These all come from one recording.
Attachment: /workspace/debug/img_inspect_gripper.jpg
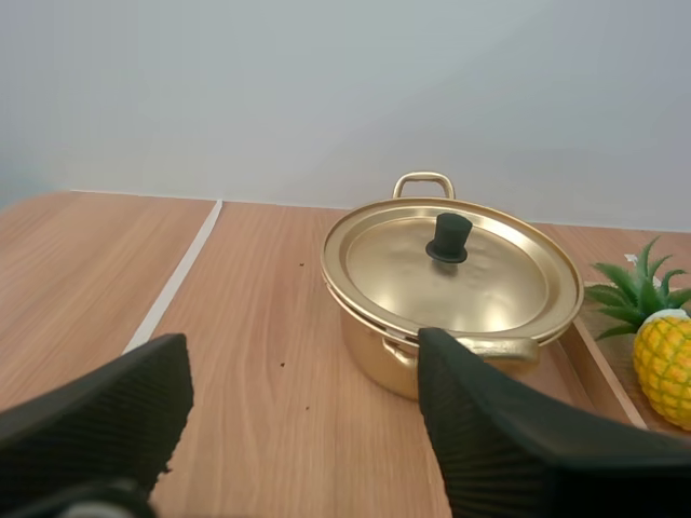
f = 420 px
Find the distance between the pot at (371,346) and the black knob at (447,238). Around 8.5 cm.
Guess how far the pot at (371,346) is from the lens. About 25.2 cm from the camera.
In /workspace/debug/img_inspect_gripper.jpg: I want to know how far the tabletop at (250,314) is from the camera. It's about 33.9 cm away.
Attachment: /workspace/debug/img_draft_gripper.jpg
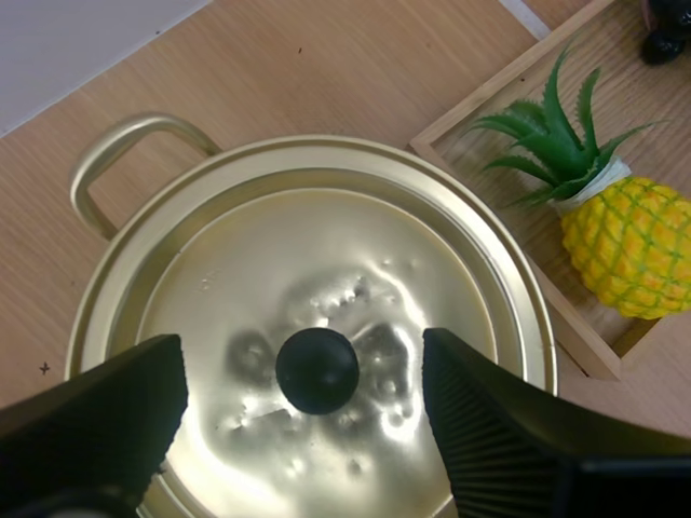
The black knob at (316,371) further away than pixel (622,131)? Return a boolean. false
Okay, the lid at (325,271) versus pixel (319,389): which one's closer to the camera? Should be pixel (319,389).
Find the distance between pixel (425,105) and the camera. I'd say 25.2 cm.
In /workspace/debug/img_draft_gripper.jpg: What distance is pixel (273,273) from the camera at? The camera is 15.2 cm from pixel (273,273).
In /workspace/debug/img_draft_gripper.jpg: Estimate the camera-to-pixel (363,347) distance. It's about 14.7 cm away.
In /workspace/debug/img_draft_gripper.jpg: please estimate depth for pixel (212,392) Roughly 14.1 cm.
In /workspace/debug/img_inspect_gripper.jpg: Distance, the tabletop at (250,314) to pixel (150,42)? That's roughly 29.3 cm.
